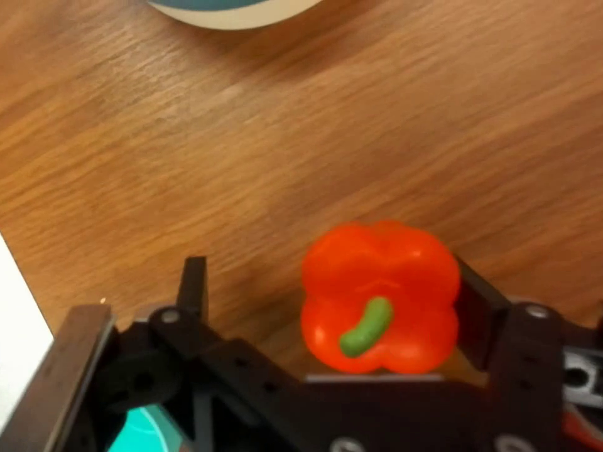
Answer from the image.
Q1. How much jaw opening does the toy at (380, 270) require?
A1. 4.2 cm

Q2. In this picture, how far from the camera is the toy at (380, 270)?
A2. 12.8 cm

